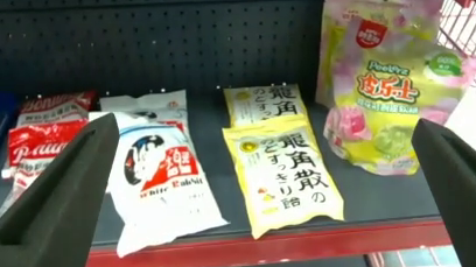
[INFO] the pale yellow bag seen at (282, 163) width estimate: 12 cm.
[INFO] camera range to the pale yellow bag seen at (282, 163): 52 cm.
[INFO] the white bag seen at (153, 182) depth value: 48 cm.
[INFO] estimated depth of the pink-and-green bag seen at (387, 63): 47 cm.
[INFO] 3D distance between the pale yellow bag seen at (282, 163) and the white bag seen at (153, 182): 17 cm.
